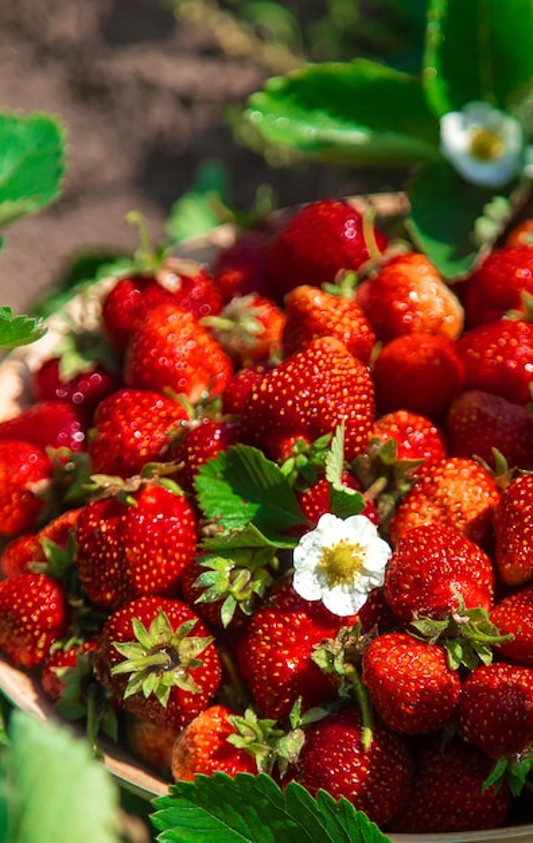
The distance of the strawberry leaf seen at (256, 814) from the white strawberry flower seen at (339, 563) is about 6.7 cm.
The actual distance between the ripe strawberry seen at (286, 653) and the green leaf seen at (347, 115) is close to 19.7 cm.
To fit around the ripe strawberry seen at (286, 653), the fingers should spread 3.4 cm.
The real width of the white strawberry flower seen at (339, 563) is roughly 2.4 cm.
From one end to the other, the green leaf seen at (347, 115) is roughly 6.2 cm.
